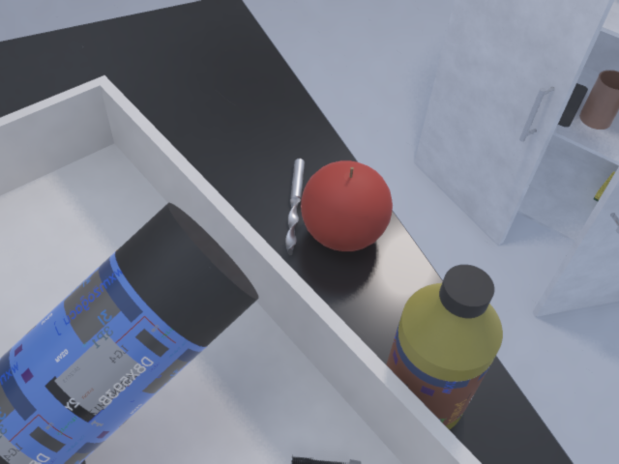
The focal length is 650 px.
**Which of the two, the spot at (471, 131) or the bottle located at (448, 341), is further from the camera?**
the spot at (471, 131)

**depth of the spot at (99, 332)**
0.339 metres

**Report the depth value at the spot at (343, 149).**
0.661 metres

